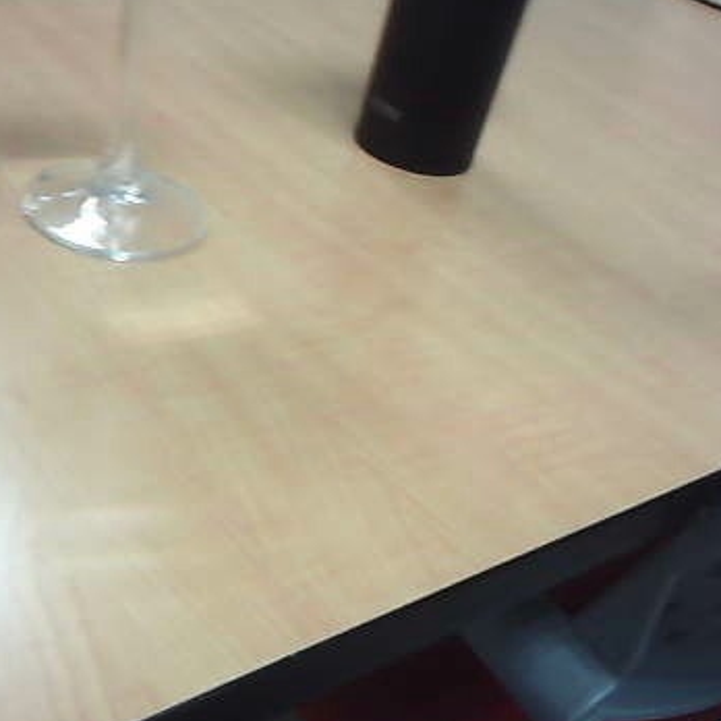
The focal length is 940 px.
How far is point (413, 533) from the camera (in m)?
0.277
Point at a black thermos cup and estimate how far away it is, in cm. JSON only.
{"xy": [454, 9], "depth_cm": 43.9}
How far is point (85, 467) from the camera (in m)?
0.271
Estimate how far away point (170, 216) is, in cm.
38.9
